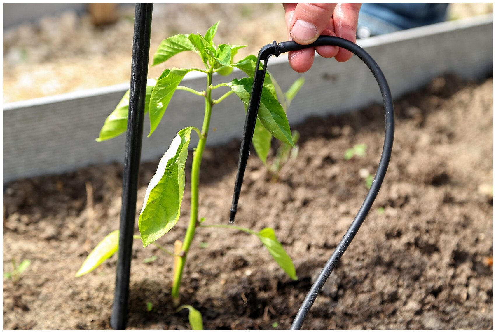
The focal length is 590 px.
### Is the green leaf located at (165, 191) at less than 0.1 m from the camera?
No.

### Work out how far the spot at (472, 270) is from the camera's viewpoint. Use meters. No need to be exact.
0.46 m.

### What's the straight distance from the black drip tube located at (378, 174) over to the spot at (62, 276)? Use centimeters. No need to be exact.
25 cm.

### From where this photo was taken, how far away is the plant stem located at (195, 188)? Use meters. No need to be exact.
0.36 m.

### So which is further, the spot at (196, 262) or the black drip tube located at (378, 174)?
The spot at (196, 262).

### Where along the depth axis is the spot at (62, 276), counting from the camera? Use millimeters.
431 mm.

